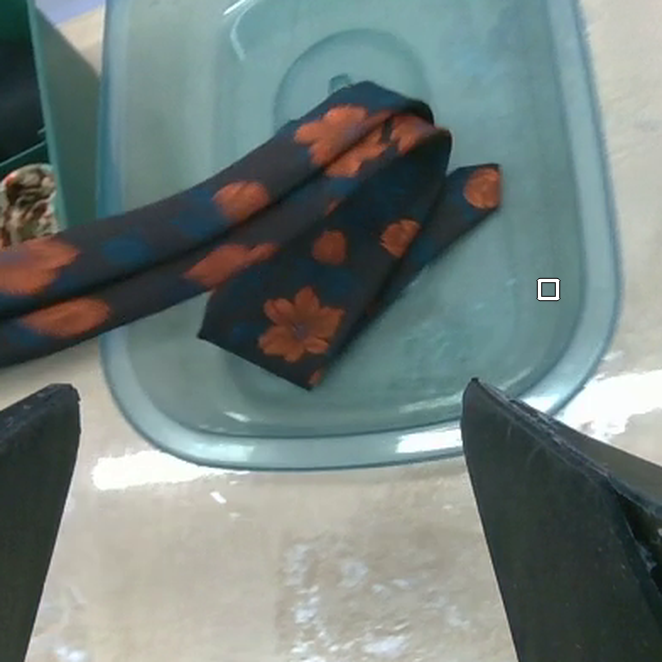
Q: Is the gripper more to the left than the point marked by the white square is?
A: Yes.
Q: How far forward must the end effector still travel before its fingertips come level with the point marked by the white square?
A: 15.0 centimeters.
